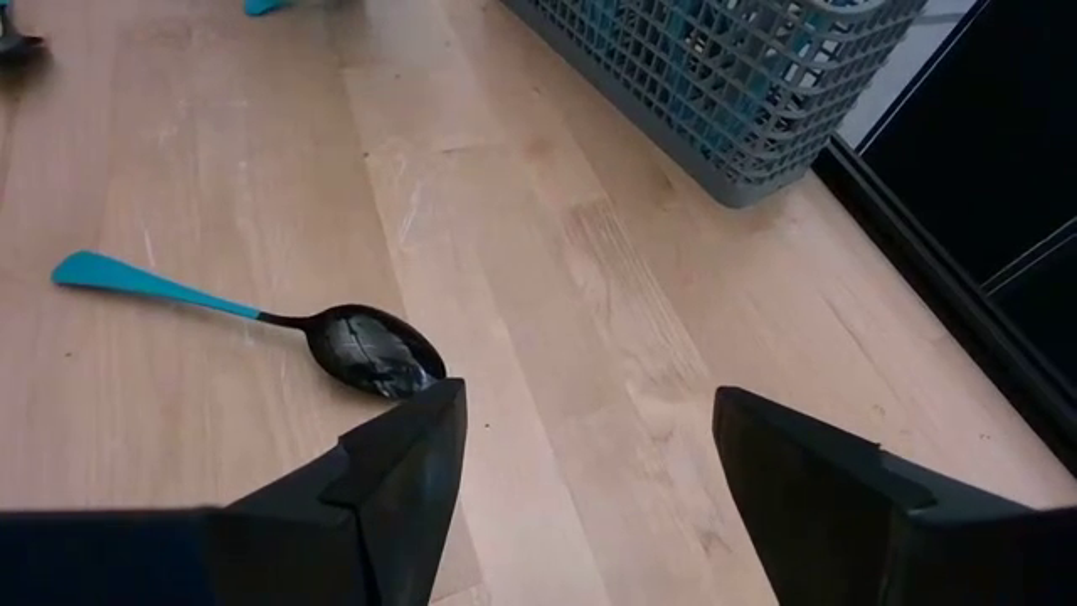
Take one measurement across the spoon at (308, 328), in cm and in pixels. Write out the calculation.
Actual span ≈ 19.1 cm
Edges: (79, 252), (445, 374)
Span in pixels = √((445 − 79)² + (374 − 252)²) = 386 px
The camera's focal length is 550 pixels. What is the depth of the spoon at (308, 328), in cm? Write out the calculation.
Distance from the camera = focal length × actual span / span in pixels = 550 × 19.1 / 386 = 27.2 cm
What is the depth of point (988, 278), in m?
1.222
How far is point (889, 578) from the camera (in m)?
0.060
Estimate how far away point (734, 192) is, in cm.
34.4
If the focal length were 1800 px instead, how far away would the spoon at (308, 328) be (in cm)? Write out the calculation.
Distance from the camera = focal length × actual span / span in pixels = 1800 × 19.1 / 386 = 89.1 cm
